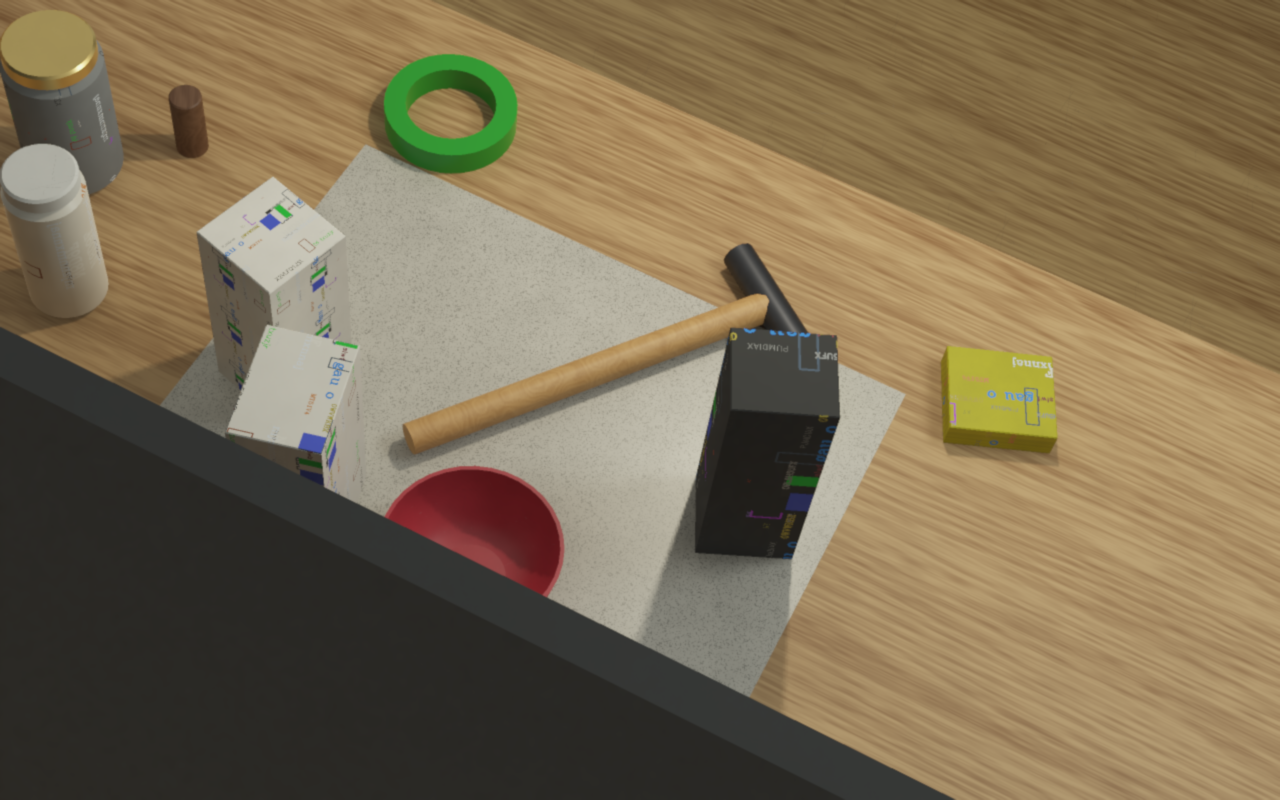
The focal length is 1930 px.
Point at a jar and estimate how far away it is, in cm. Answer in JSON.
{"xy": [53, 230], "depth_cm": 140.5}
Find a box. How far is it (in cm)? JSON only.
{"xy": [766, 442], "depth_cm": 130.7}
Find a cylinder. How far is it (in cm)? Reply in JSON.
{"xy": [188, 121], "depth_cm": 155.8}
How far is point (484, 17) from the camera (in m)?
2.570
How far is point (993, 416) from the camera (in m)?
1.505
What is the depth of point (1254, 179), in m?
2.543
